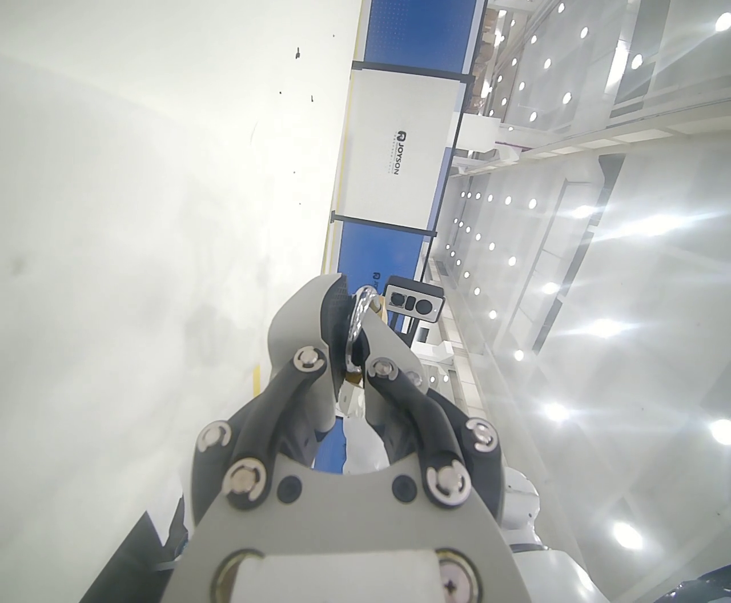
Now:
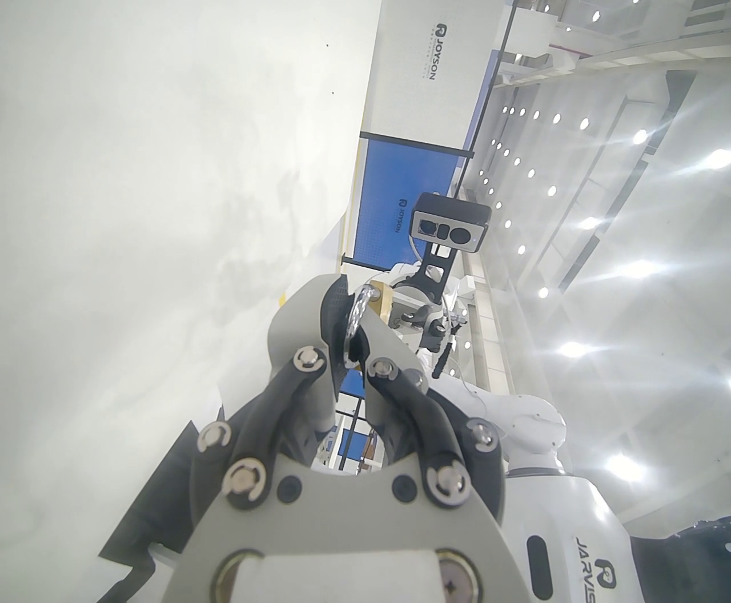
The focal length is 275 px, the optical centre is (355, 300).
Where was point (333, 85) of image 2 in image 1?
[299, 197]
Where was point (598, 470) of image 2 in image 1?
[600, 540]
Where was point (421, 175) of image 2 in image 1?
[393, 250]
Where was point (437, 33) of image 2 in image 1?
[398, 138]
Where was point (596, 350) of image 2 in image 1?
[578, 411]
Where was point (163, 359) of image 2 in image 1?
[126, 445]
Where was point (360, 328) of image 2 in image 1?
moved
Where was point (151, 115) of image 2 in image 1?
[139, 248]
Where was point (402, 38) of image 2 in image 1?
[370, 141]
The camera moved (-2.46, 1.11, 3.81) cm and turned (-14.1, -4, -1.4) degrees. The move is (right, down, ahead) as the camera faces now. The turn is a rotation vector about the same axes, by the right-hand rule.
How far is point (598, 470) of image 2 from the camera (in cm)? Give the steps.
Same point in image 1: (600, 540)
Lens distortion: too large to triangulate
Estimated depth ≈ 374.7 cm
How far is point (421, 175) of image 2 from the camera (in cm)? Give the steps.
Same point in image 1: (393, 250)
Lens distortion: small
Without the rotation = (393, 250) rotated by (14.1, 4, 1.4) degrees = (419, 175)
Parallax in x = 419 − 421 = -2 px, too small to triangulate
Estimated depth ≈ 277.0 cm
